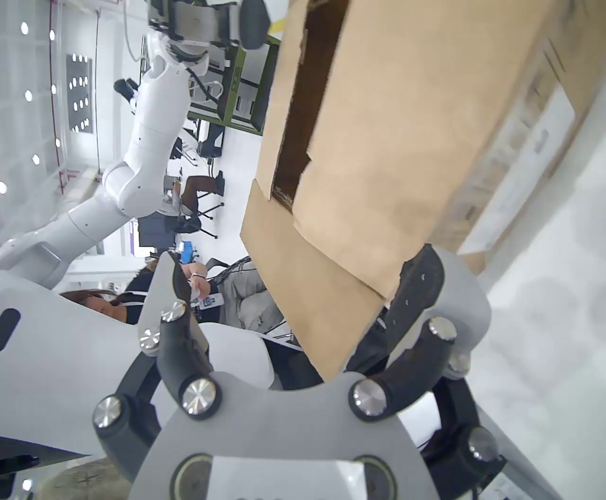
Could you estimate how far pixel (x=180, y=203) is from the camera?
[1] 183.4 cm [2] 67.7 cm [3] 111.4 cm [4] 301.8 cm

4

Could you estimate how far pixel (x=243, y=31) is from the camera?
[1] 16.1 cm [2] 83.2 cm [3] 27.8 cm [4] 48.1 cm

3

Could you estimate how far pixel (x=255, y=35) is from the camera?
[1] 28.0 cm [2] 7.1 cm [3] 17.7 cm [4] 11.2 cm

1

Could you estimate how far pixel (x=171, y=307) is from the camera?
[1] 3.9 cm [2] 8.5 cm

2

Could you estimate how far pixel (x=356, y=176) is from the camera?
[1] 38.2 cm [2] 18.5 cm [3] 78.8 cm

2

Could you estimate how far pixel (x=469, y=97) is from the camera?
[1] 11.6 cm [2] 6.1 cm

1

